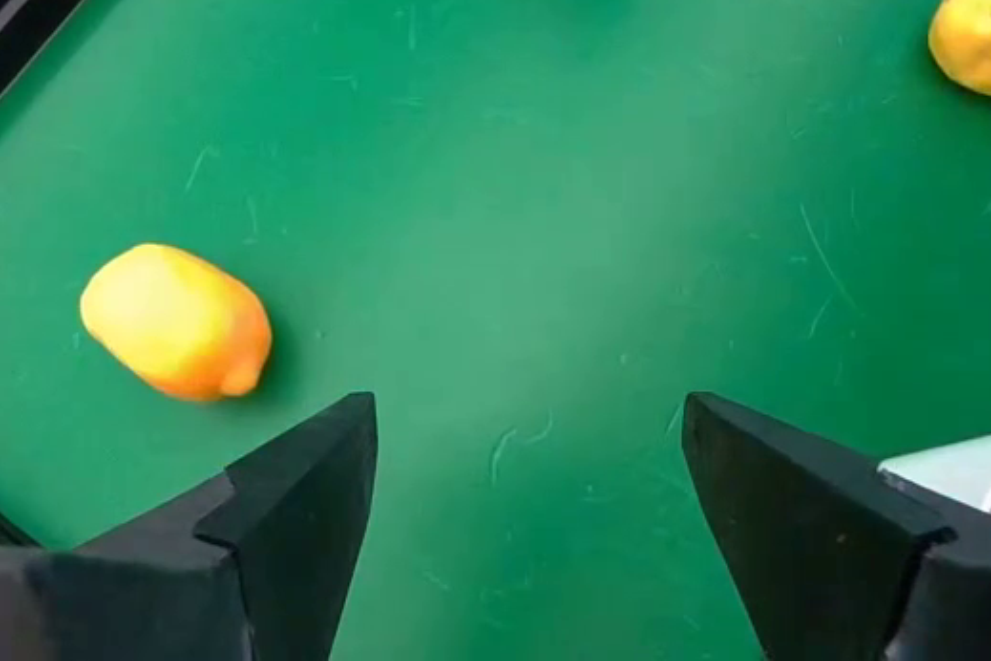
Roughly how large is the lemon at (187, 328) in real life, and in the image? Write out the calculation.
Physical span ≈ 7.1 cm
Opposite edges: (96, 272), (262, 374)
Span in pixels = sqrt((262 - 96)^2 + (374 - 272)^2) = 195 px
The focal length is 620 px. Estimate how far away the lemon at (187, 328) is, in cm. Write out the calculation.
Distance from the camera = focal length * physical span / span in pixels = 620 * 7.1 / 195 = 22.6 cm
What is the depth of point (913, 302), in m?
0.253
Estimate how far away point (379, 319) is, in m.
0.261
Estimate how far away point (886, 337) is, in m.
0.250
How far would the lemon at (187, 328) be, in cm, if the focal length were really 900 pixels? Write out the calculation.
Distance from the camera = focal length * physical span / span in pixels = 900 * 7.1 / 195 = 32.8 cm
